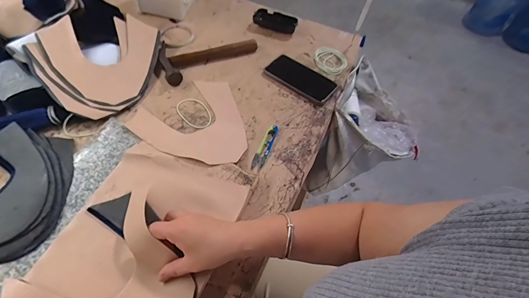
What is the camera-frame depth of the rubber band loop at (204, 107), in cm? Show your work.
Edge pixels: (176, 112), (210, 112)
True size parallel to the image plane ≈ 6.8 cm
Size in pixels = 210 − 176 = 34 px
Focal length ≈ 310 px
Depth = focal length × true size / size in pixels = 310 × 6.8 / 34 = 62.0 cm
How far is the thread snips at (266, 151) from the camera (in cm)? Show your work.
Edge pixels: (276, 125), (253, 170)
True size parallel to the image plane ≈ 9.3 cm
Size in pixels = √((276 − 253)² + (170 − 125)²) = 51 px
Depth = focal length × true size / size in pixels = 310 × 9.3 / 51 = 56.5 cm
